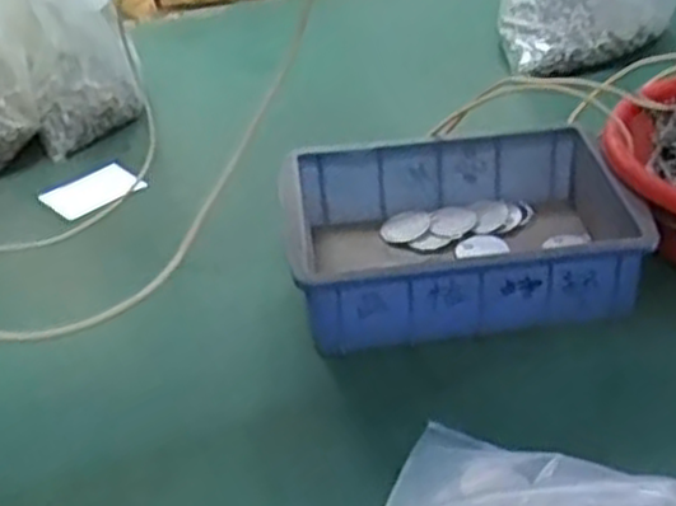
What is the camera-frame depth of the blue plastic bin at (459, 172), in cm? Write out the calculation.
Opposite edges: (288, 258), (648, 210)
Physical span parallel to the image plane ≈ 26.5 cm
Span in pixels = sqrt((648 - 288)^2 + (258 - 210)^2) = 363 px
Focal length ≈ 960 px
Distance = focal length * physical span / span in pixels = 960 * 26.5 / 363 = 70.1 cm
